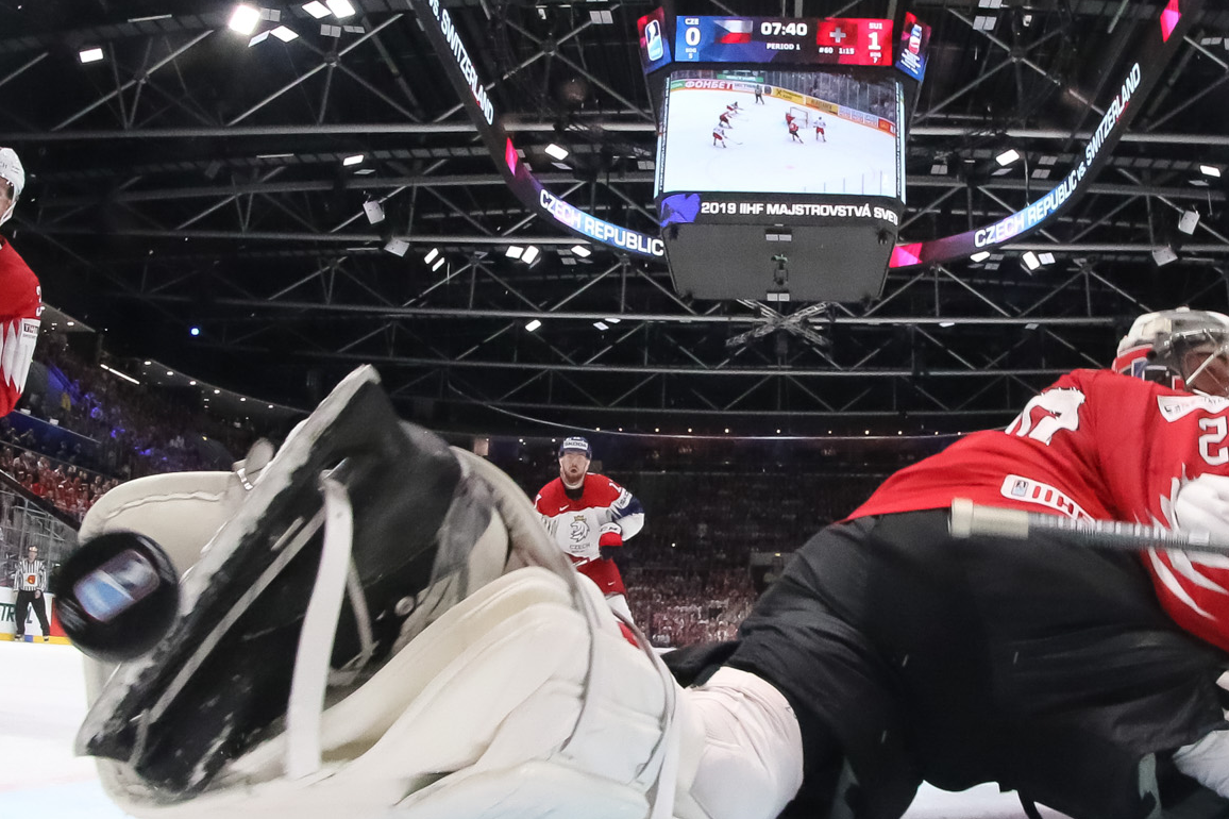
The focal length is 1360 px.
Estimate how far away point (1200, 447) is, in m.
1.633
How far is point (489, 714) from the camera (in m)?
1.046
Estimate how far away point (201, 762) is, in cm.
98.2
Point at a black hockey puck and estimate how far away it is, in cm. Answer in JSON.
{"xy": [116, 596], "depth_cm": 92.4}
